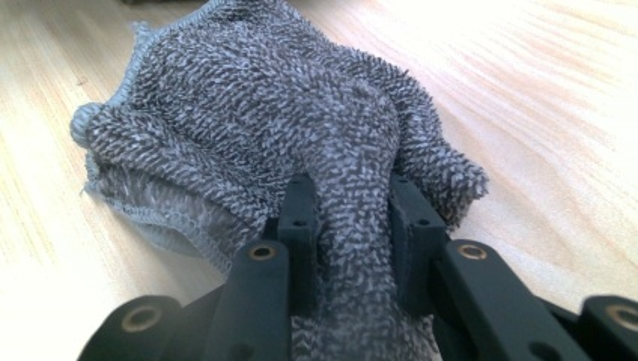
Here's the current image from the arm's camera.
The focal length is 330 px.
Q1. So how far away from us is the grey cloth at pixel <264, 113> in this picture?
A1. 9.5 centimetres

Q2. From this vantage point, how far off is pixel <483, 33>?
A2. 15.1 centimetres

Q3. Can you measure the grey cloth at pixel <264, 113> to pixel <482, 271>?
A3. 6.8 centimetres

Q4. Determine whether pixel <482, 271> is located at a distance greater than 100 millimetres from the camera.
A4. nope

